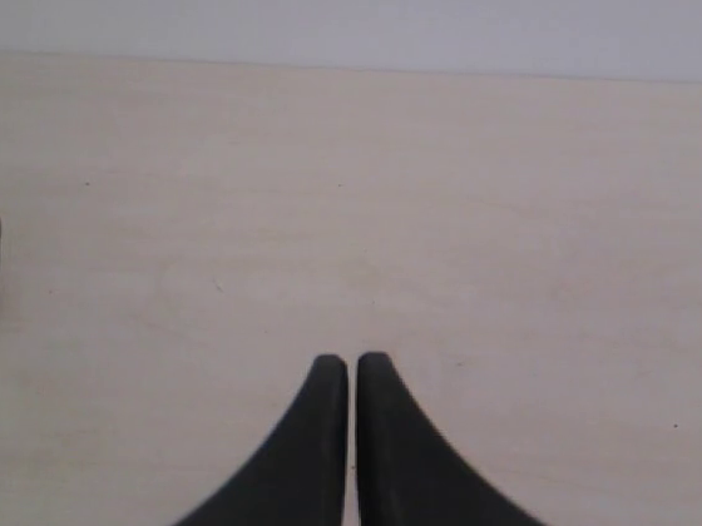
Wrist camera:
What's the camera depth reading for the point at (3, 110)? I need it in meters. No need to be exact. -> The point at (3, 110) sits 0.58m from the camera.
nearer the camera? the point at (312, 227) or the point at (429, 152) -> Between the point at (312, 227) and the point at (429, 152), the one more in the foreground is the point at (312, 227).
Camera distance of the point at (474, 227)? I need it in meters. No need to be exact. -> Measured from the camera, the point at (474, 227) is 0.45m away.
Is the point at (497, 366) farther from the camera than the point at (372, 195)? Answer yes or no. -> no
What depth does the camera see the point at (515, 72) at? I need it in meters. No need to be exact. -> From the lens, the point at (515, 72) is about 0.67m away.
